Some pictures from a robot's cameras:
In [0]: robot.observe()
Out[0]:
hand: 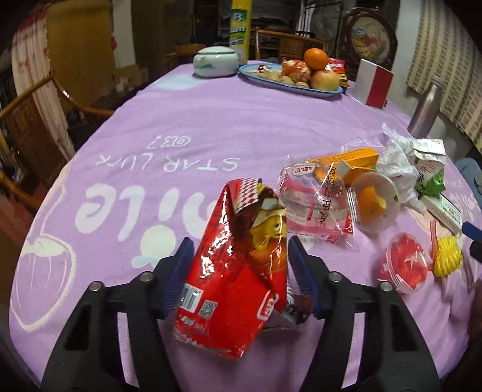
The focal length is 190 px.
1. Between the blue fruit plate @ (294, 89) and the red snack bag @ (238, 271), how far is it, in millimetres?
About 426 mm.
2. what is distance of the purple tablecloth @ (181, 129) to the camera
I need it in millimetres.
It's roughly 251 mm from the lens.
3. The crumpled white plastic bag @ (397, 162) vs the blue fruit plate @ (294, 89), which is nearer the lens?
Going with the crumpled white plastic bag.
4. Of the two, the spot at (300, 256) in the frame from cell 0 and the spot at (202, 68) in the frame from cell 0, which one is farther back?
The spot at (202, 68) in the frame from cell 0 is more distant.
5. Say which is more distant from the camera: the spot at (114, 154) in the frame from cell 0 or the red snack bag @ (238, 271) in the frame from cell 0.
That would be the spot at (114, 154) in the frame from cell 0.
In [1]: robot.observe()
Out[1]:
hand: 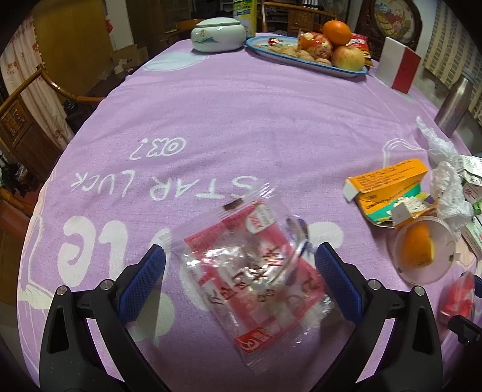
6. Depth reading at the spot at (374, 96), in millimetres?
Maybe 256 mm.
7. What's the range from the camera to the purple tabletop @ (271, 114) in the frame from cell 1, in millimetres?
Somewhere near 193 mm.
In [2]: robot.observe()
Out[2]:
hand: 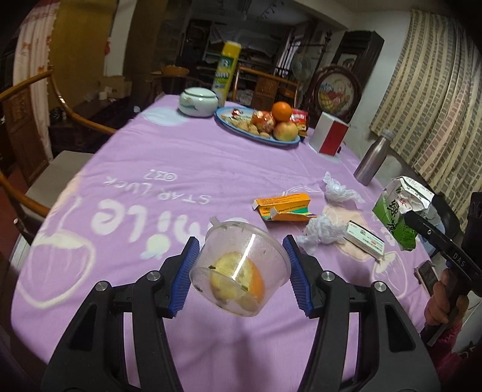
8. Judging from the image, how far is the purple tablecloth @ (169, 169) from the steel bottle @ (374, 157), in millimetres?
My estimate is 627 mm.
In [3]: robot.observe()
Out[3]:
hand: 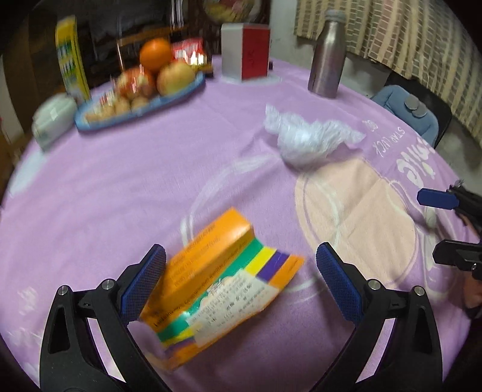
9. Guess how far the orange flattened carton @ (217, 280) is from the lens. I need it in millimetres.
Maybe 109 mm.
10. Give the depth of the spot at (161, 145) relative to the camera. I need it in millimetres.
I'd estimate 215 mm.
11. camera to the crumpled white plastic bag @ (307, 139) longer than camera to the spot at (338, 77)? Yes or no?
No.
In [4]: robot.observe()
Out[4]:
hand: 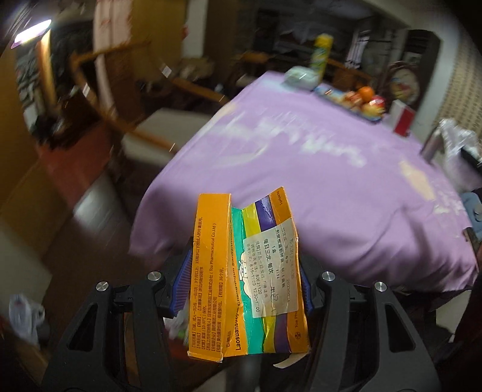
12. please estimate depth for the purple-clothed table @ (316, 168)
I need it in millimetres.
Somewhere near 281 mm.
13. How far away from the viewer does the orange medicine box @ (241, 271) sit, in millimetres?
Approximately 108 mm.
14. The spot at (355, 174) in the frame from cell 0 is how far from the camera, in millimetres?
I'd say 149 mm.
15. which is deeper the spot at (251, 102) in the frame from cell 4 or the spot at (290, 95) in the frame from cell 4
The farther one is the spot at (290, 95) in the frame from cell 4.
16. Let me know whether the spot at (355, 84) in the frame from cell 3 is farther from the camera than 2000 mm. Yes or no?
No.
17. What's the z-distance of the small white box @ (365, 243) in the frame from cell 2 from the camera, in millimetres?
About 302 mm.
